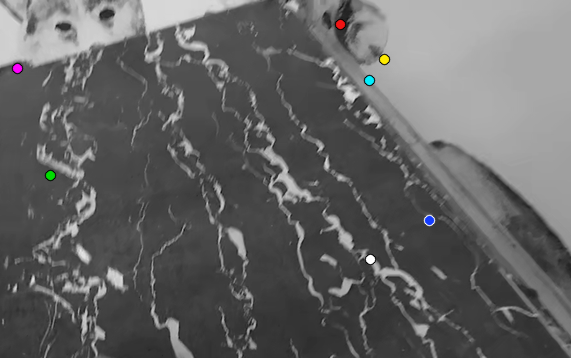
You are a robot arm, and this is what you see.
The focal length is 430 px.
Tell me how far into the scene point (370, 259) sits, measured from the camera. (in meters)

0.293

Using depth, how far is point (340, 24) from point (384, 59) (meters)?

0.085

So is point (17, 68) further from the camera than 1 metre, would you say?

no

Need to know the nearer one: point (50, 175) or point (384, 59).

point (50, 175)

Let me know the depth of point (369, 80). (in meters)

0.474

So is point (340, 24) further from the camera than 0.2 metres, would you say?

yes

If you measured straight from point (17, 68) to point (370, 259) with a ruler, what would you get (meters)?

0.429

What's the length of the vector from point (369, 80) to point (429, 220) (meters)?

0.206

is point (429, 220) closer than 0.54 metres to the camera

yes

